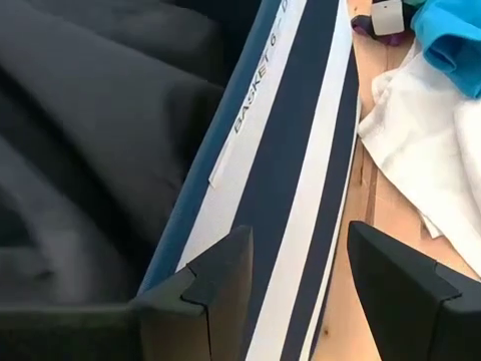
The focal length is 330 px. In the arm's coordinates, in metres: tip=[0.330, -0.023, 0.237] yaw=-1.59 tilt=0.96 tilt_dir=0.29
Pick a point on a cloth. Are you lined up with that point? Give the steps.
Cloth: pixel (453, 24)
Where the gripper would land, going straight down: (387, 328)
Gap right in the image ≈ 0.117 m
Gap up in the image ≈ 0.252 m
Image right, in the arm's axes = (cos(yaw), sin(yaw)) = (cos(-1.59), sin(-1.59)) = (-0.019, -1.000)
Image up, in the arm's axes = (-sin(yaw), cos(yaw)) = (1.000, -0.019)
Move = gap right * image right + gap up * image up = 0.117 * (-0.019, -1.000) + 0.252 * (1.000, -0.019) = (0.250, -0.122) m
Target = tip + move = (0.330, -0.023) + (0.250, -0.122) = (0.580, -0.145) m
Length of the move = sqrt(0.250^2 + (-0.122)^2) = 0.278 m
Lined up (within 0.02 m)? 0.278 >= 0.02, so no
